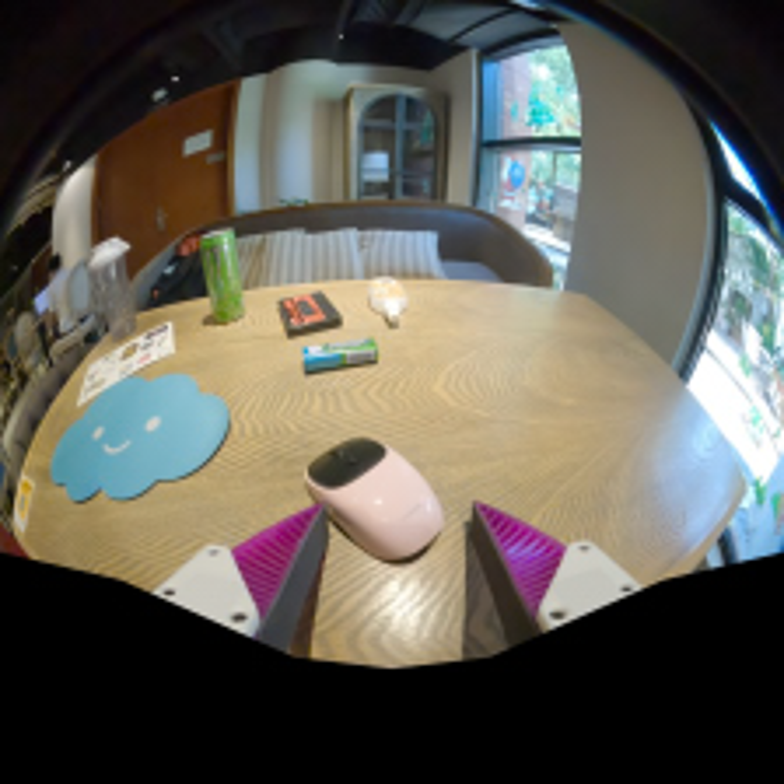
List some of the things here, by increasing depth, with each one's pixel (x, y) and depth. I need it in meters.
1. pink computer mouse: [379, 498], 0.177 m
2. green can: [218, 250], 0.363 m
3. black red box: [309, 313], 0.418 m
4. clear light bulb: [386, 295], 0.449 m
5. striped cushion: [288, 257], 1.111 m
6. striped cushion: [383, 253], 1.170 m
7. striped cushion: [250, 250], 1.216 m
8. brown sofa: [470, 243], 1.352 m

